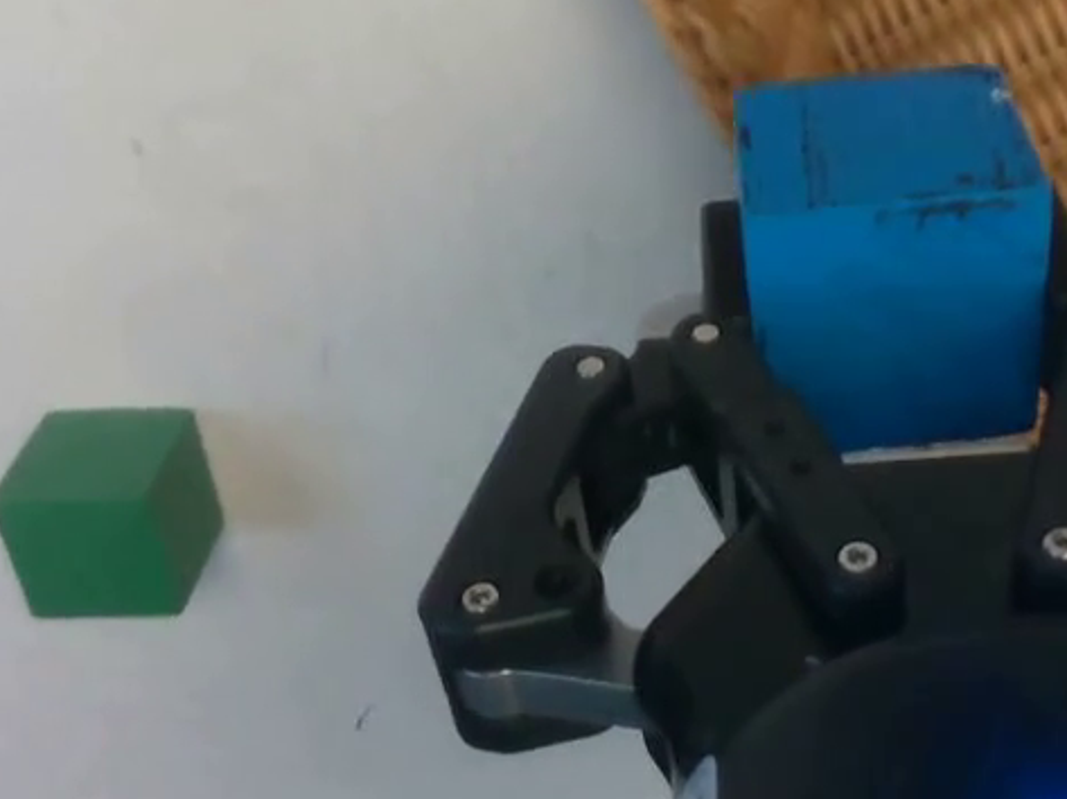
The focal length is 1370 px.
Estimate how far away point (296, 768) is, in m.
0.573
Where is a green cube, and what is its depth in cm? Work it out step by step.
Position in the image: (107, 504)
Edges: (105, 411), (110, 615)
Size in the image = √((110 − 105)² + (615 − 411)²) = 204 px
Physical size ≈ 6.7 cm
Distance from the camera = focal length × physical size ÷ size in the image = 1370 × 6.7 ÷ 204 = 45.0 cm
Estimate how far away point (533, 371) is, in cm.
46.0
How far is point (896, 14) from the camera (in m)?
0.378
